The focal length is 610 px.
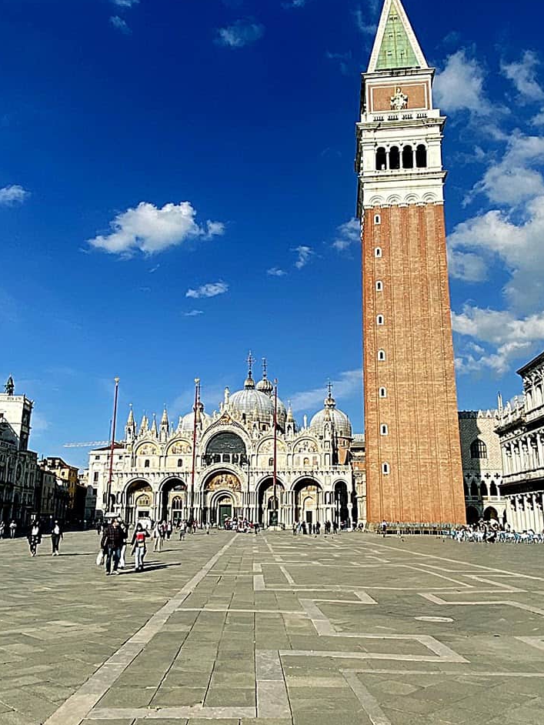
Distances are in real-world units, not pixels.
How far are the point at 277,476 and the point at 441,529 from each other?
25.1 m

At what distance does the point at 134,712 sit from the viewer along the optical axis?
510cm

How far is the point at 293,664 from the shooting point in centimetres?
681

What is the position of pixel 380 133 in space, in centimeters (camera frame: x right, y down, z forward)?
(1043, -2198, 5935)

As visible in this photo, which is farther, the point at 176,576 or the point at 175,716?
the point at 176,576

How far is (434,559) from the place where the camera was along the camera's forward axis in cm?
2362

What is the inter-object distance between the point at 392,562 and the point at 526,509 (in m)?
35.6

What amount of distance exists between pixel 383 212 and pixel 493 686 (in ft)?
181

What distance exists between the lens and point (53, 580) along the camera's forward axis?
600 inches

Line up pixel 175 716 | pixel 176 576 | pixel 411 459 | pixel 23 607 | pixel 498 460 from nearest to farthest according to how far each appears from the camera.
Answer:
1. pixel 175 716
2. pixel 23 607
3. pixel 176 576
4. pixel 411 459
5. pixel 498 460

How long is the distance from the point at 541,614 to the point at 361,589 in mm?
4390

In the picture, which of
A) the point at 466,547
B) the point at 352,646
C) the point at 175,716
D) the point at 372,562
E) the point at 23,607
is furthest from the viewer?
the point at 466,547

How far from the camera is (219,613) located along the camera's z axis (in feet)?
34.3

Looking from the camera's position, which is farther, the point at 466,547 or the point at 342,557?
the point at 466,547

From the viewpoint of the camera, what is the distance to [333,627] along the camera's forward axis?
9.09 metres

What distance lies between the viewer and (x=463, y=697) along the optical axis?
5661mm

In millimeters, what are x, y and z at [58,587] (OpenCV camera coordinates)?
(-4850, 5126, 13748)

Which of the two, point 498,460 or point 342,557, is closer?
point 342,557

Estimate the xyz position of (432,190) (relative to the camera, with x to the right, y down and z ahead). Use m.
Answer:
(14.83, -15.90, 57.06)

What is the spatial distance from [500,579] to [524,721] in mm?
12069

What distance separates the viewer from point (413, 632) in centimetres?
877

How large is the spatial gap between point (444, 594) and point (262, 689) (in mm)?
8327

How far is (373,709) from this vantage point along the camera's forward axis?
525 centimetres
